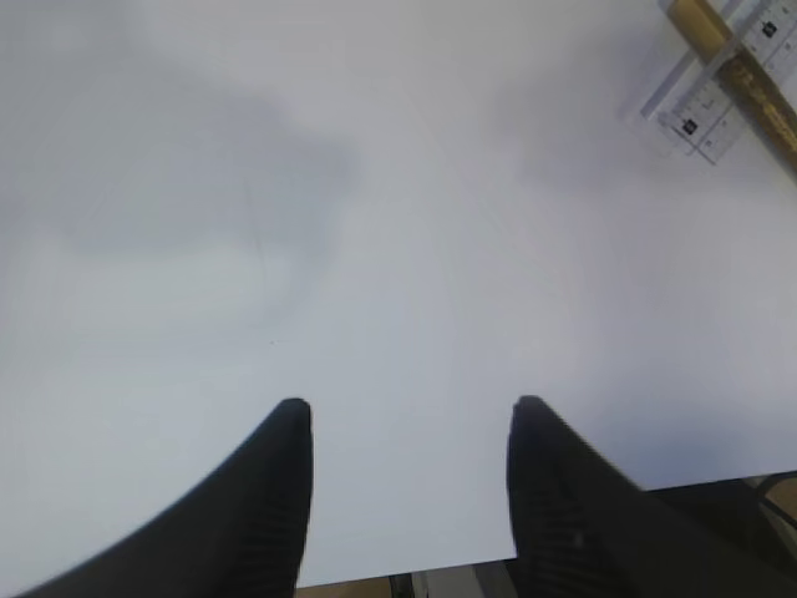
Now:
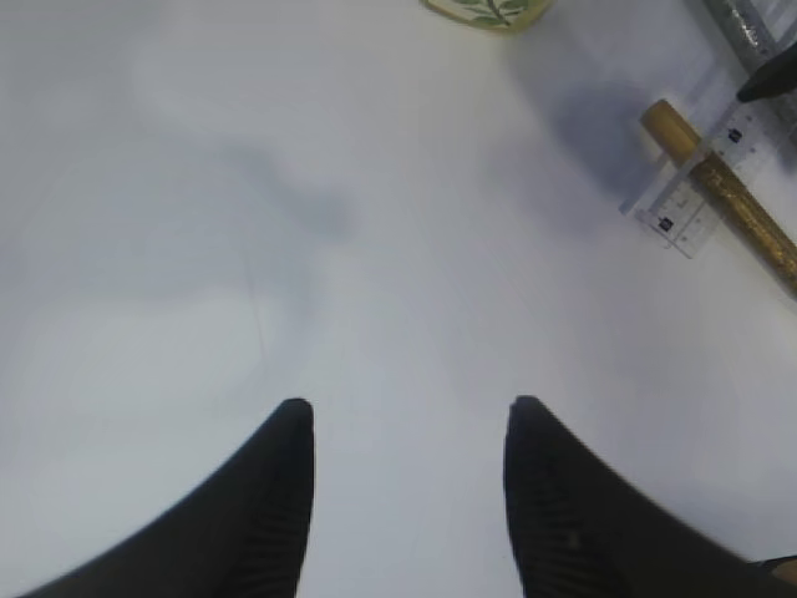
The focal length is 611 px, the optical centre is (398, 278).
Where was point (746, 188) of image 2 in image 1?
[778, 89]
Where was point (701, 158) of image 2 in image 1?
[731, 55]
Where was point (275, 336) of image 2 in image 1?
[273, 247]
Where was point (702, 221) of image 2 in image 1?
[729, 124]
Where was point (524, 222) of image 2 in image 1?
[537, 125]
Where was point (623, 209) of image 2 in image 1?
[644, 112]
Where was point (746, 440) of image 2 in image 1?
[759, 355]
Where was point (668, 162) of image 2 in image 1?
[694, 59]
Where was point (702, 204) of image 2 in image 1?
[730, 106]
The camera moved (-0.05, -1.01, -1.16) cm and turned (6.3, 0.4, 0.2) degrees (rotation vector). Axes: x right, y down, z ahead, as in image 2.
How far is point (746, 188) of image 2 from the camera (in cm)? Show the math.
In image 1: (778, 89)
Lens distortion: small
Corrected for the turn = (778, 89) rotated by (-6.3, -0.4, -0.2) degrees = (761, 160)
Shift in y = 160 - 188 = -28 px
Pixels from centre = 160 - 278 = -118 px
Depth = (focal length * move down - pixels from centre * move ahead) / shift = (611 * (-1.01) - (-118) * (-1.16)) / (-28) = (-617.11 - 136.88) / (-28) = -753.99 / (-28) = 26.9 cm
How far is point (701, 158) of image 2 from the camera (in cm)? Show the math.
In image 1: (731, 55)
Lens distortion: small
Corrected for the turn = (731, 55) rotated by (-6.3, -0.4, -0.2) degrees = (714, 128)
Shift in y = 128 - 158 = -30 px
Pixels from centre = 128 - 278 = -150 px
Depth = (focal length * move down - pixels from centre * move ahead) / shift = (611 * (-1.01) - (-150) * (-1.16)) / (-30) = (-617.11 - 174) / (-30) = -791.11 / (-30) = 26.4 cm
